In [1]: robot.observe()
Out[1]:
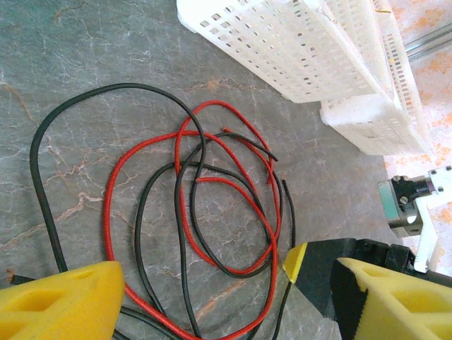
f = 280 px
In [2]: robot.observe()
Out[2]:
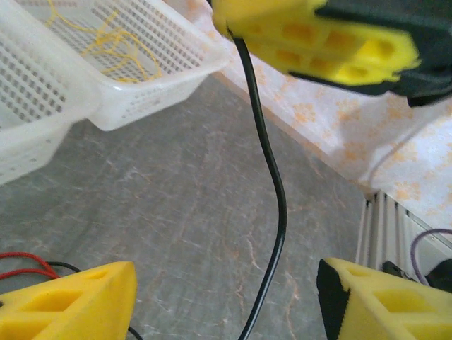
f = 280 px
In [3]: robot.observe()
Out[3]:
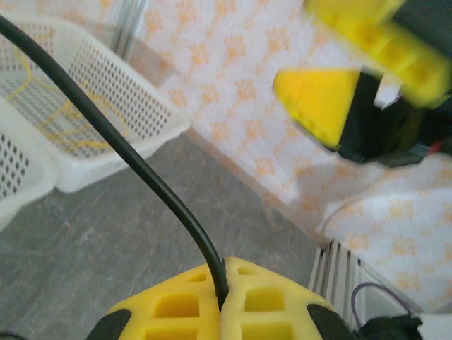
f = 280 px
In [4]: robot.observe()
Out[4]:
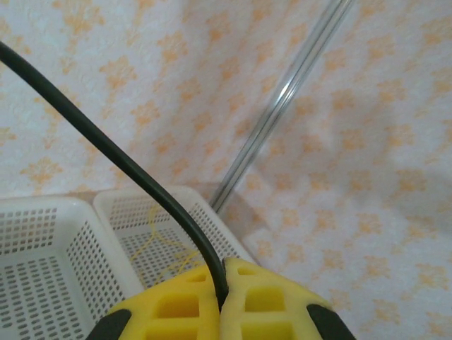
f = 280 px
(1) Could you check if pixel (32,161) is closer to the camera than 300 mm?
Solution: no
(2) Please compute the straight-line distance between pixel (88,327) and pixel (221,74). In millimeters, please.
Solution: 497
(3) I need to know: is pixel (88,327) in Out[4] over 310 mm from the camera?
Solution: yes
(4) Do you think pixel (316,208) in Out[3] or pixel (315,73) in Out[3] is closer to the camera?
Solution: pixel (315,73) in Out[3]
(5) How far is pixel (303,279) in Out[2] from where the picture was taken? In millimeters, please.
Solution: 365
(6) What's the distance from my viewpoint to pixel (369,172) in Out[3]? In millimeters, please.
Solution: 590
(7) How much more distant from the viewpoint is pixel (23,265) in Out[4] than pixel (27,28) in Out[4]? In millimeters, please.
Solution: 145
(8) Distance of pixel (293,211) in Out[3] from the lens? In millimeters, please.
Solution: 701
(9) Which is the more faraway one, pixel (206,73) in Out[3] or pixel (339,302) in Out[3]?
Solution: pixel (206,73) in Out[3]
